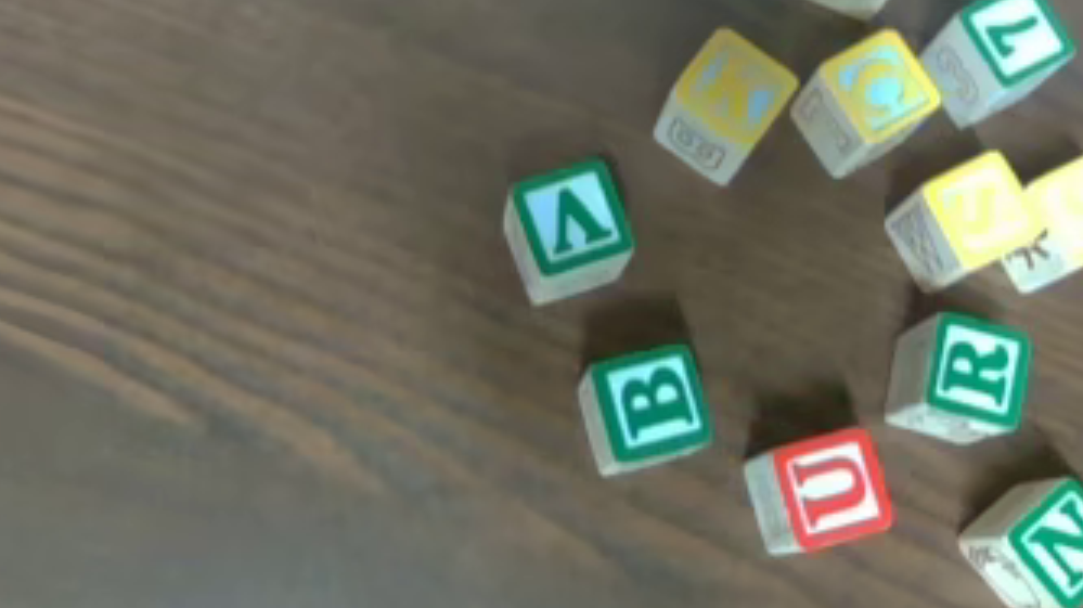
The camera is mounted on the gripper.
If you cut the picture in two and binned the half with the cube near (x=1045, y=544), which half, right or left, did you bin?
right
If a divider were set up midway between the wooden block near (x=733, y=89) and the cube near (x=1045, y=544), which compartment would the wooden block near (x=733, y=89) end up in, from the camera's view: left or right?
left
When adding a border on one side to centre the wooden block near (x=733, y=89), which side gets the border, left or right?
right
